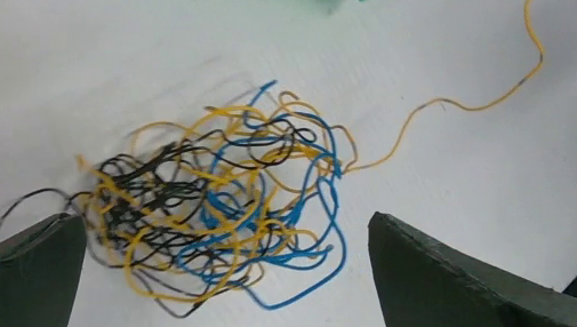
What is the range offset of the spot at (335, 318) behind the spot at (393, 256)? A rough figure will do. Answer in a sentence.
Relative to the spot at (393, 256), the spot at (335, 318) is further back by 0.17 m.
Now find how far the spot at (547, 326) is from the spot at (335, 318). A rough figure will do. Answer in a sentence.
distance from the spot at (335, 318) to the spot at (547, 326) is roughly 0.24 m
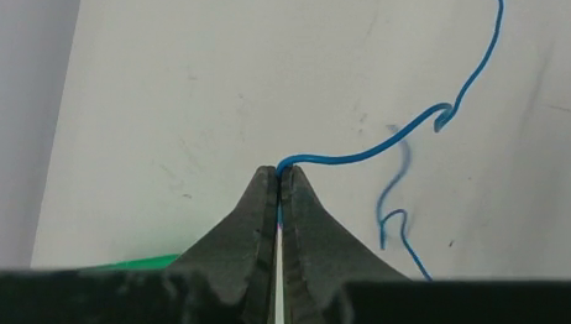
What is the range offset of the spot at (298, 25) behind the spot at (333, 264)? A rough figure will do. Answer in a sentence.
Relative to the spot at (333, 264), the spot at (298, 25) is further back by 0.29 m.
Now find how far the spot at (298, 25) is from the spot at (9, 81). A rough figure will do. Answer in a sentence.
distance from the spot at (9, 81) to the spot at (298, 25) is roughly 0.40 m
